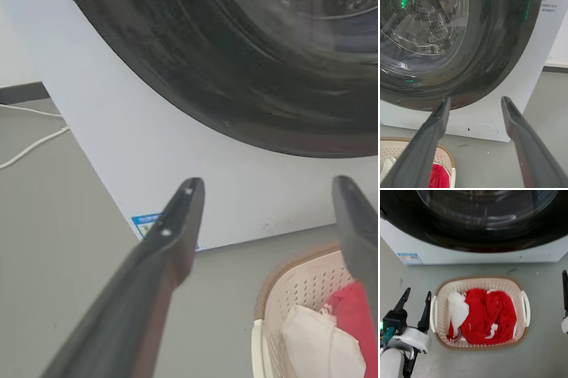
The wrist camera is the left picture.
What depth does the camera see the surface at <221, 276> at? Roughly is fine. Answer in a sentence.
The depth is 0.54 meters.
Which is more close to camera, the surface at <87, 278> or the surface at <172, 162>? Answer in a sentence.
The closer one is the surface at <172, 162>.
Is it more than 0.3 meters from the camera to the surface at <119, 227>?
Yep.
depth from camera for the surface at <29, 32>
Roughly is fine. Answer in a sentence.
It's 0.29 meters away.
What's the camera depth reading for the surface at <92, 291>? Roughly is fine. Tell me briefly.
0.59 meters or so.
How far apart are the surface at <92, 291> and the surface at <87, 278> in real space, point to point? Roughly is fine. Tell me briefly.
approx 0.03 meters
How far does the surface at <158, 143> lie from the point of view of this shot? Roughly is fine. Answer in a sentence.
It's about 0.38 meters away.
